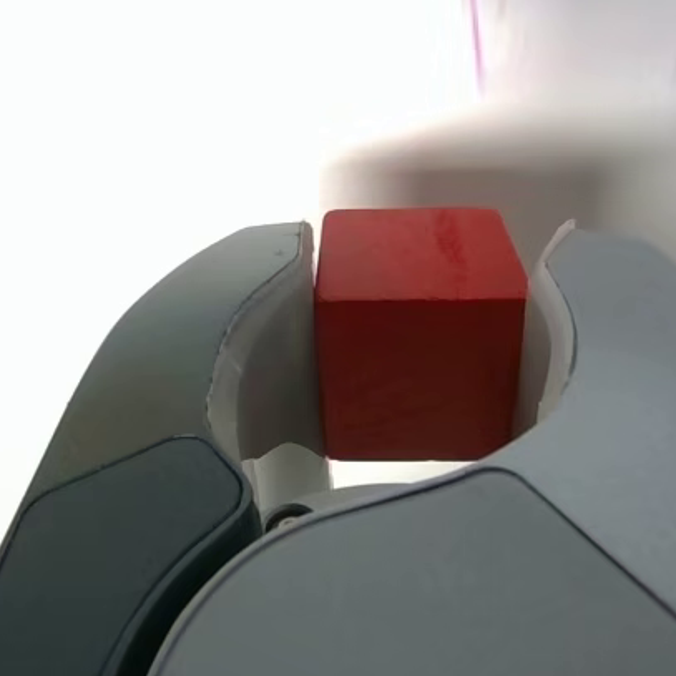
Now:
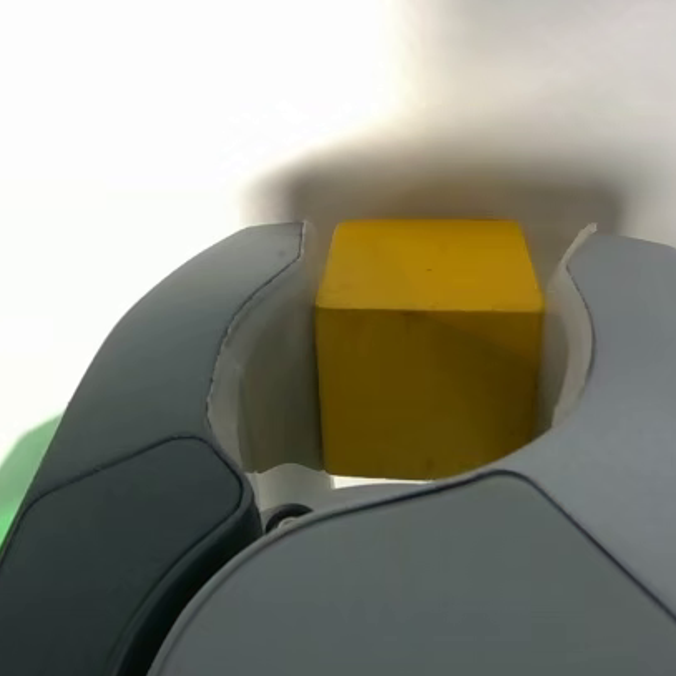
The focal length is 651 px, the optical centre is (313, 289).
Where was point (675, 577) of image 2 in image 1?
on the gripper
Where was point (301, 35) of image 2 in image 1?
out of view
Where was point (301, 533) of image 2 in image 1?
on the gripper
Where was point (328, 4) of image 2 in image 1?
out of view
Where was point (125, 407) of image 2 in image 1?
on the gripper
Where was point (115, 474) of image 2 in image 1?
on the gripper
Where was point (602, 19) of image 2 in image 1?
out of view
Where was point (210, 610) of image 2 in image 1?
on the gripper
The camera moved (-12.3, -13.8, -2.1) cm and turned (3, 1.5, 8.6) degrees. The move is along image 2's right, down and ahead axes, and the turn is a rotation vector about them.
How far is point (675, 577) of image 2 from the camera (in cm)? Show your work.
In image 1: it moves with the camera, so can't triangulate
Depth by eye: about 5.3 cm
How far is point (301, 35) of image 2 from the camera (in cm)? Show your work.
In image 1: out of view, so can't triangulate
Depth by eye: about 13.6 cm
